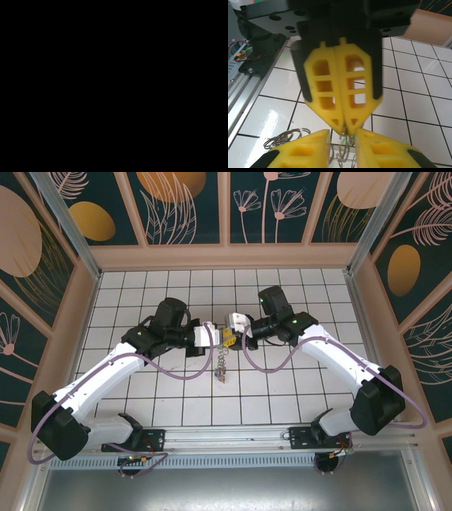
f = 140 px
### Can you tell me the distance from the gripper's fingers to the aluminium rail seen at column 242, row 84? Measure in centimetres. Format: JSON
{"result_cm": 37}

